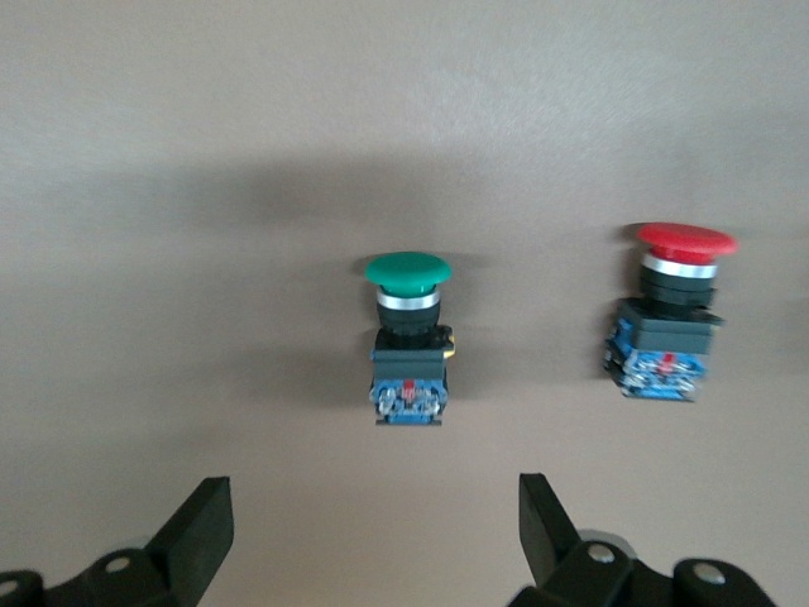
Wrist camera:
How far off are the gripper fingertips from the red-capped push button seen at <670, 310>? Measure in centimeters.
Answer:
The straight-line distance between the gripper tips and the red-capped push button seen at <670, 310> is 14.7 cm.
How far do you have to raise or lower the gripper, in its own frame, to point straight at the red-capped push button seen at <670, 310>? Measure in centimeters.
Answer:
The gripper's vertical error to the red-capped push button seen at <670, 310>, expressed in its own frame, is 5.1 cm up.
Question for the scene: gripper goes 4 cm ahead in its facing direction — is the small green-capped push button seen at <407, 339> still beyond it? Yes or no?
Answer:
Yes
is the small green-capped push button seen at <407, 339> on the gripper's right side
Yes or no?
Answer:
Yes
